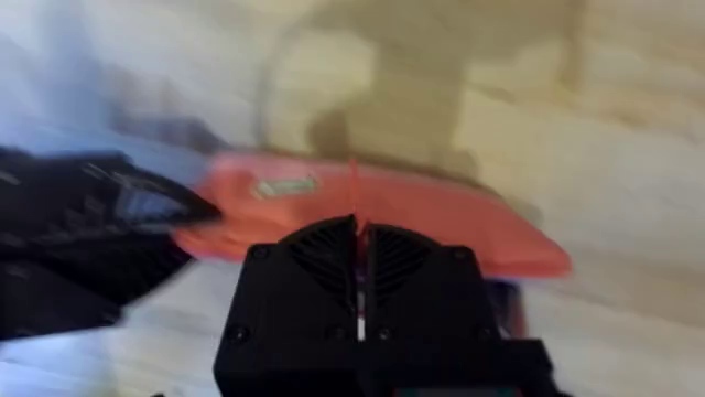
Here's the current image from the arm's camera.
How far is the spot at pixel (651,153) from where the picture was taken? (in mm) 277
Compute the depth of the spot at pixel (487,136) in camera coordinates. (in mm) 277
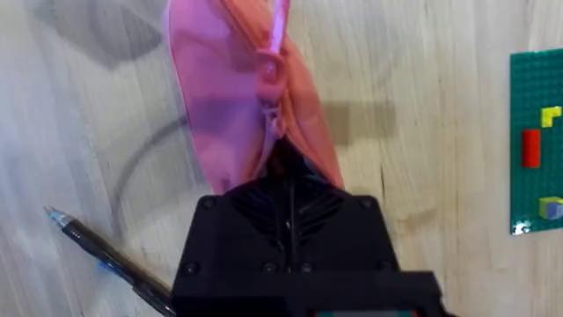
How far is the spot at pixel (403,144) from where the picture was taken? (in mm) 275
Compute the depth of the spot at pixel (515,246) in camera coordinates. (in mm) 300
